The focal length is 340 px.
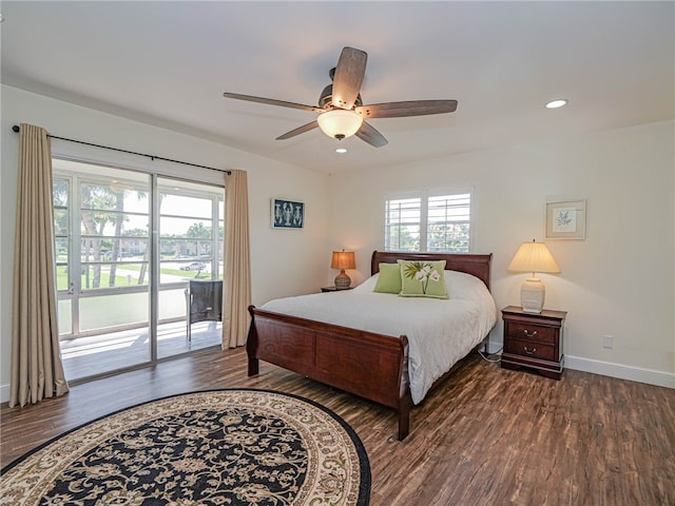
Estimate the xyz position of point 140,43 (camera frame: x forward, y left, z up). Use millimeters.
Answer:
(2117, 1239, 1318)

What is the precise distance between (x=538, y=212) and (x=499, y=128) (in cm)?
116

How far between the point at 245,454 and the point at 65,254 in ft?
9.45

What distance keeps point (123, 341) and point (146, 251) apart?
122 cm

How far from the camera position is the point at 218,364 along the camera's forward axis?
378 cm

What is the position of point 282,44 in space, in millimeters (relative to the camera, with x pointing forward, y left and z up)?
(2088, 344, 1294)

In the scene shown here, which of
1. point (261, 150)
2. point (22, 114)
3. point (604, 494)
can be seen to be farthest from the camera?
point (261, 150)

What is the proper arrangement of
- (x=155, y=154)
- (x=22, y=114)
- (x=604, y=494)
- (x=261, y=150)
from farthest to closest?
1. (x=261, y=150)
2. (x=155, y=154)
3. (x=22, y=114)
4. (x=604, y=494)

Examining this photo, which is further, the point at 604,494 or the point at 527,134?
the point at 527,134

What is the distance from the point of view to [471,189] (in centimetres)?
442

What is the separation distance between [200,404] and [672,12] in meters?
3.97

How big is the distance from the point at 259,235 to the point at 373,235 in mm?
1770

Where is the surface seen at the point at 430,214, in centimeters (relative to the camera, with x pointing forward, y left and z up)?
(473, -131, 54)

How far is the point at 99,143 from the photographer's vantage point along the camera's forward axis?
324cm

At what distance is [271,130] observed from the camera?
3666mm

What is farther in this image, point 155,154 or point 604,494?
point 155,154

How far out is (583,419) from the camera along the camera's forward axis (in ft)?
8.68

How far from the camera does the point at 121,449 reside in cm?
217

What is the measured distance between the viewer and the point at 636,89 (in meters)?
2.62

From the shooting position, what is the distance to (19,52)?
2.23 metres

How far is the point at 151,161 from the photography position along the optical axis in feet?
11.9

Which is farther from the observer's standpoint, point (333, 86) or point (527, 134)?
point (527, 134)

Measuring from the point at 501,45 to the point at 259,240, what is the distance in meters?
3.61
